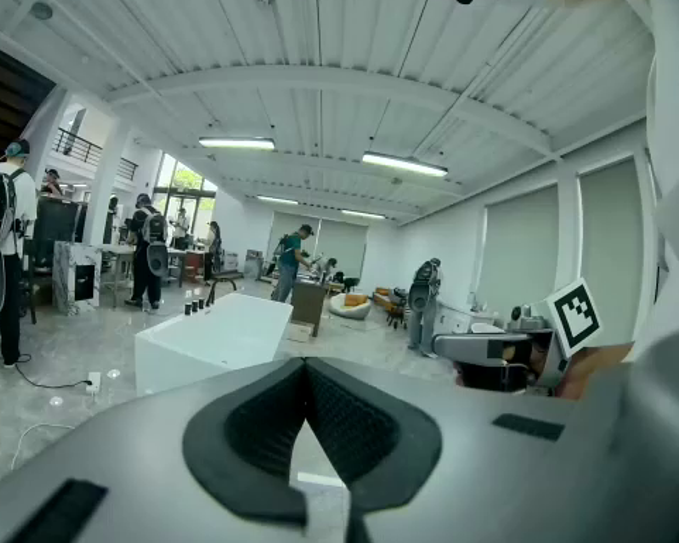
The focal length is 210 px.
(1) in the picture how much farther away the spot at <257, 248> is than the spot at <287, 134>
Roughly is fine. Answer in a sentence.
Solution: Measured from the camera, the spot at <257, 248> sits behind the spot at <287, 134> by 6 feet.
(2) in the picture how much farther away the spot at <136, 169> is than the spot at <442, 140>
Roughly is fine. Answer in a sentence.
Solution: Measured from the camera, the spot at <136, 169> sits behind the spot at <442, 140> by 2 feet.
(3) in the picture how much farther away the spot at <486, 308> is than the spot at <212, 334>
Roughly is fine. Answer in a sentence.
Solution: Measured from the camera, the spot at <486, 308> sits behind the spot at <212, 334> by 7 feet.
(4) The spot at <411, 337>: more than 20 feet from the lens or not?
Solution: no
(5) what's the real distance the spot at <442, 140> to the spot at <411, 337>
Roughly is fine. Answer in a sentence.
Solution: The estimated distance from the spot at <411, 337> to the spot at <442, 140> is 10 feet.
